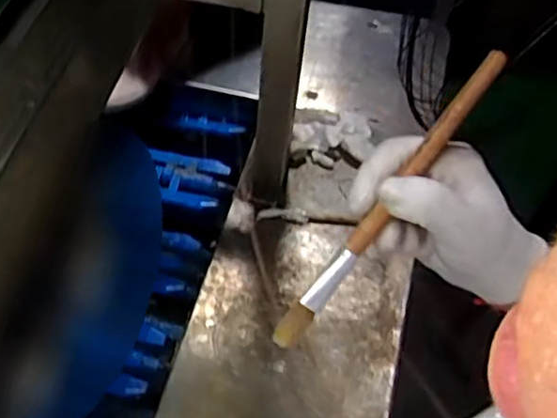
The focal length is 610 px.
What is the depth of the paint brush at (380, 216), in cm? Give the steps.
Edges: (501, 50), (278, 345)
True size parallel to the image plane: about 20.2 cm
Size in the image = sqrt((501 - 278)^2 + (345 - 50)^2) = 370 px
Distance from the camera = focal length * true size / size in the image = 610 * 20.2 / 370 = 33.3 cm
